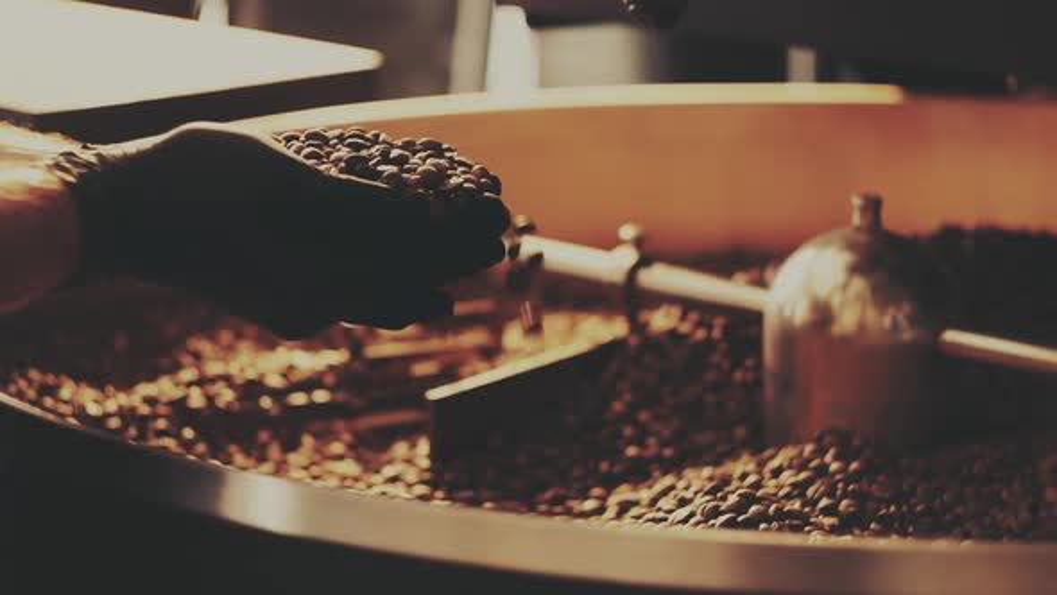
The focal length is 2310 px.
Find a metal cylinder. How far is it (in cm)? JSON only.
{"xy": [855, 336], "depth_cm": 148.1}
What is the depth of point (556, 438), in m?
1.576
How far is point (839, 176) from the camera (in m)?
1.806
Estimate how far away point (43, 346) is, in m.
1.619
